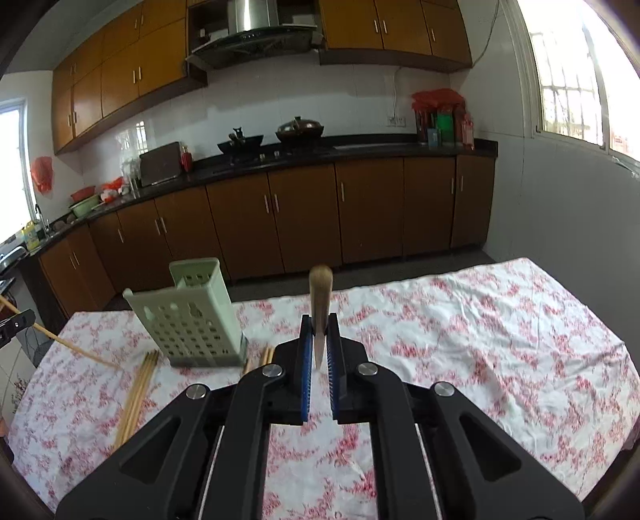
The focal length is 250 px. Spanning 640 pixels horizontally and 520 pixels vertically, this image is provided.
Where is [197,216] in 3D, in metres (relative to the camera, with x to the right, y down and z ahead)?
(-0.760, -0.272, 1.389)

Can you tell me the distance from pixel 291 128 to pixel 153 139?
1.30 m

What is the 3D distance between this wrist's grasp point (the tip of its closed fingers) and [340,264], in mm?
1528

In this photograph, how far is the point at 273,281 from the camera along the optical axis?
1678 mm

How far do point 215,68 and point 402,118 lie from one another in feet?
5.14

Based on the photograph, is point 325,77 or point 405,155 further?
point 325,77

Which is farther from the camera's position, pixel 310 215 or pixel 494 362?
pixel 310 215

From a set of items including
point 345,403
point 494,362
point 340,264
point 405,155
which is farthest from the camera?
point 340,264

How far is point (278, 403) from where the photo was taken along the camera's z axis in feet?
0.22

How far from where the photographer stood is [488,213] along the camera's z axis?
1.54m

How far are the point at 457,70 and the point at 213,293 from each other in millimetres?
2310

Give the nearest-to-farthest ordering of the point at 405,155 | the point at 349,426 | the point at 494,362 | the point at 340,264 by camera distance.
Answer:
1. the point at 349,426
2. the point at 494,362
3. the point at 405,155
4. the point at 340,264

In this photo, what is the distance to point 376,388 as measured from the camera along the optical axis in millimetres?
70

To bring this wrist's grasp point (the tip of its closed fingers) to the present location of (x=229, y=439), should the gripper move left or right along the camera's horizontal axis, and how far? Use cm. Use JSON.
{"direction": "left", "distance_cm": 2.4}

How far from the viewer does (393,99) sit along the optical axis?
163.9 cm

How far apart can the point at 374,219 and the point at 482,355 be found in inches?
51.36

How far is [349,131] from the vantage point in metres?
1.76

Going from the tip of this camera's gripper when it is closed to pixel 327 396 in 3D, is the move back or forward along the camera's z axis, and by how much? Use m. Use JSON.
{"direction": "forward", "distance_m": 0.140}

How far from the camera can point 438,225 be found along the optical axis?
1.56m

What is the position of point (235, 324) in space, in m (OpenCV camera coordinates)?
(-0.116, 0.089, 0.320)

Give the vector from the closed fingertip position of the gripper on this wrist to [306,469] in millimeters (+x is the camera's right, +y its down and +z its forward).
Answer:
(-15, 178, 56)

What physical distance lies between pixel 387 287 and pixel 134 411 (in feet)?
1.59

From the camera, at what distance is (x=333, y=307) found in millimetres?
418

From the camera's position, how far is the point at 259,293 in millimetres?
1572

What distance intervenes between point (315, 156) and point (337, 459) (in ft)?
4.60

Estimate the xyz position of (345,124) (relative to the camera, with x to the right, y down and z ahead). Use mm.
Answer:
(205, -1067, 1732)

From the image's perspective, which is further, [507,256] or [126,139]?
[126,139]
